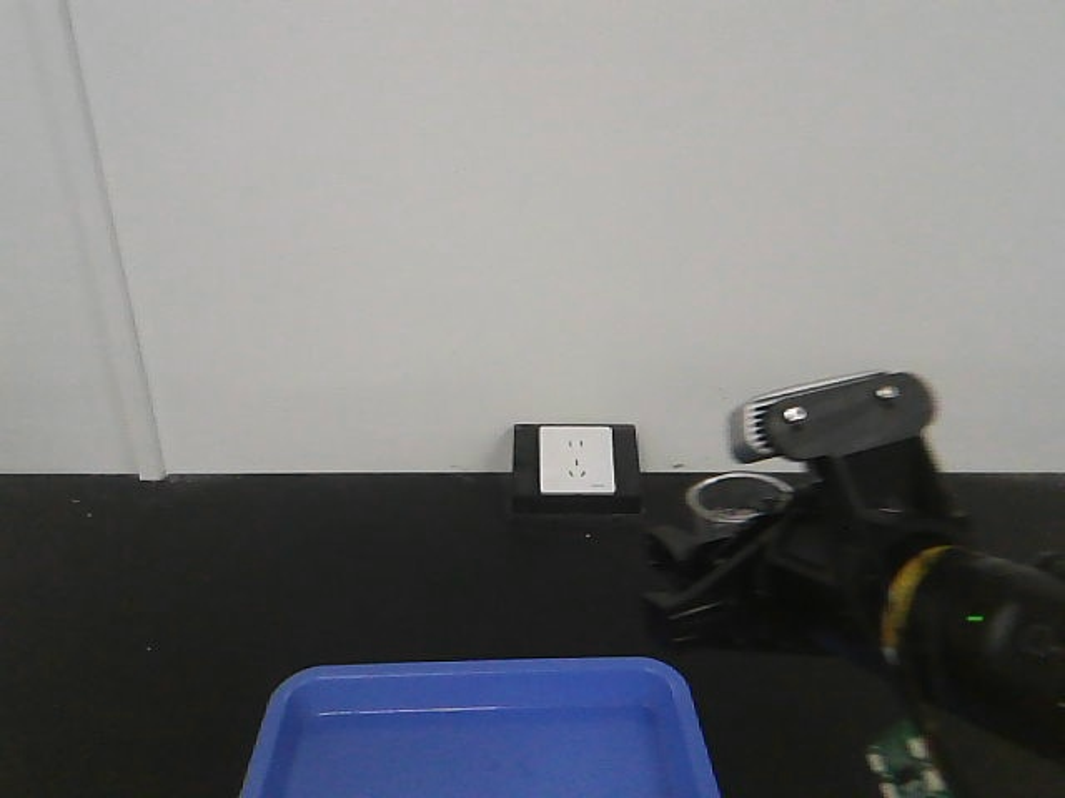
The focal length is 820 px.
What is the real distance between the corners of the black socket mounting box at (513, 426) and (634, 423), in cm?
14.5
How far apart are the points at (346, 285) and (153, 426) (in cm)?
30.0
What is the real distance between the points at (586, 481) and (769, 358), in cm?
25.6
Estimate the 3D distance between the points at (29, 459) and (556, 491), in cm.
64.6
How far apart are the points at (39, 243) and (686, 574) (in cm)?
83.7
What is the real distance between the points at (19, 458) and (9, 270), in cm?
24.1
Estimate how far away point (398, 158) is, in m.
0.850
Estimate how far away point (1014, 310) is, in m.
0.925
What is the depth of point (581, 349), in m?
0.946
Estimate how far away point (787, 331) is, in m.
0.939
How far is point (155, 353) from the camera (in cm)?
94.7
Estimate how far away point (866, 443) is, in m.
0.320
